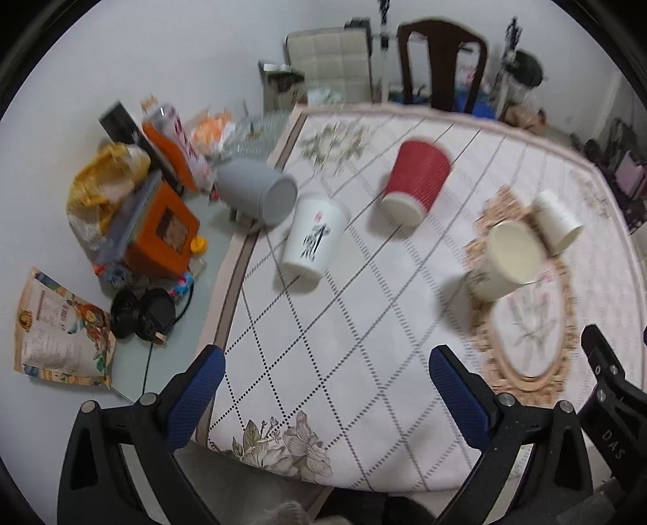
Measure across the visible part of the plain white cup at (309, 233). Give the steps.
Physical size ≈ 6.1 cm
Opposite edges: (291, 226), (338, 245)
Size in pixels = sqrt((338 - 291)^2 + (245 - 226)^2) = 51 px
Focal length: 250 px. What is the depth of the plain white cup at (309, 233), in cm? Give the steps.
Depth = focal length * physical size / size in pixels = 250 * 6.1 / 51 = 29.9 cm
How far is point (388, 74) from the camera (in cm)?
158.3
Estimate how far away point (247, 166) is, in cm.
32.5
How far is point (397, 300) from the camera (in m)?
0.294
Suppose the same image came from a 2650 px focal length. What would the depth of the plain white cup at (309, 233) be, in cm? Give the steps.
Depth = focal length * physical size / size in pixels = 2650 * 6.1 / 51 = 317.0 cm
